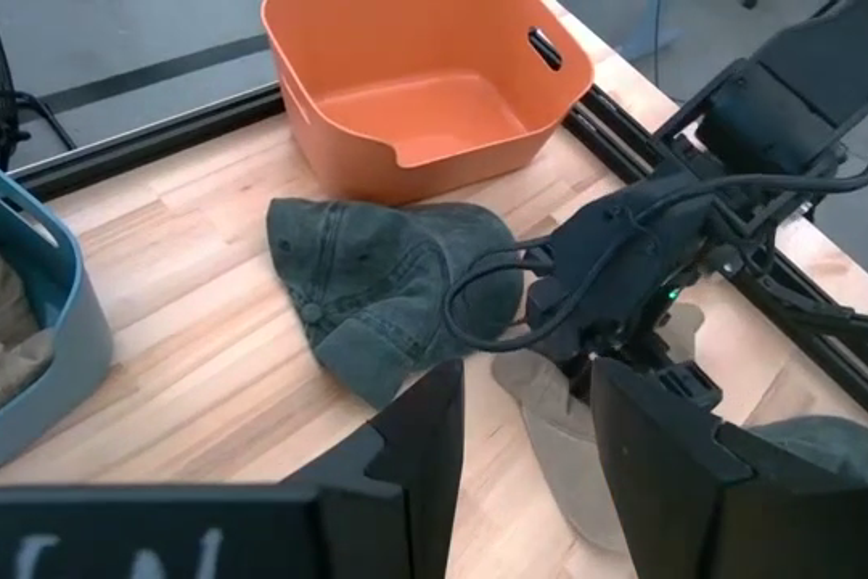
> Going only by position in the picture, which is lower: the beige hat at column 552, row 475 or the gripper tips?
the beige hat at column 552, row 475
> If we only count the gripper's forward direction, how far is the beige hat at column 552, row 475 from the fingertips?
9.6 in
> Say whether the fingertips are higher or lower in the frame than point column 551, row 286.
lower
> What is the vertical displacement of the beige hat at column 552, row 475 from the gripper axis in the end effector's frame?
8.7 in down
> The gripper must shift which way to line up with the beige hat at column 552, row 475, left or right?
right
